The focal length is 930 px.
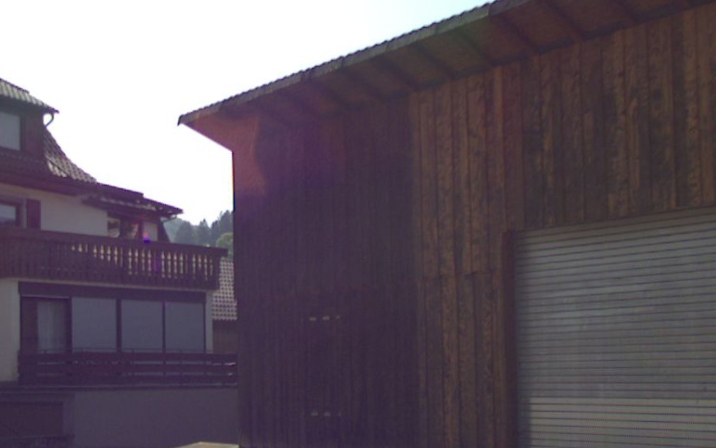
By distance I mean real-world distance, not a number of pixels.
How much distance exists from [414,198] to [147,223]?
16.3 metres

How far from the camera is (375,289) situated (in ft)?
51.8

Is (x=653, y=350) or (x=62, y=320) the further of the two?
(x=62, y=320)

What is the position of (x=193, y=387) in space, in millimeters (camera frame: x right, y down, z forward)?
(-4155, 4020, 23105)

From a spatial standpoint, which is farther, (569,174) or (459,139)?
(459,139)

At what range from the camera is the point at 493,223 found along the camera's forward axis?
14444mm

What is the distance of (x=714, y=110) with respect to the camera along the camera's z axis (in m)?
12.7

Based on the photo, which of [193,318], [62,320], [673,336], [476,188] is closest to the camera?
[673,336]

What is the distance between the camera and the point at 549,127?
14.1 metres

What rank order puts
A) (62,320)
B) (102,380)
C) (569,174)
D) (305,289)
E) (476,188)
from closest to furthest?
(569,174) → (476,188) → (305,289) → (102,380) → (62,320)

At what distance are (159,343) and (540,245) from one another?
552 inches

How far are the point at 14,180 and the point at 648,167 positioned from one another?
17.7 meters

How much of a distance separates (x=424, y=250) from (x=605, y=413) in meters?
3.63

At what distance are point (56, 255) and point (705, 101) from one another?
15920mm

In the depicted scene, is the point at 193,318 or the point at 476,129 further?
the point at 193,318

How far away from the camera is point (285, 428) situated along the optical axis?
16.8 meters

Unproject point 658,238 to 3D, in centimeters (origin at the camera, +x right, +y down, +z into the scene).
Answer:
(386, 24, 1331)

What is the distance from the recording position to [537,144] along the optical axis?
14135 millimetres

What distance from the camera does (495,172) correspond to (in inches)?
573

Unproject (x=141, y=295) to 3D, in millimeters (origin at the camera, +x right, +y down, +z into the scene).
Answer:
(-5983, 1886, 25186)

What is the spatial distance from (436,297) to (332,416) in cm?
288

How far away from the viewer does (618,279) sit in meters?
13.6

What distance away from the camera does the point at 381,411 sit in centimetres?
1547
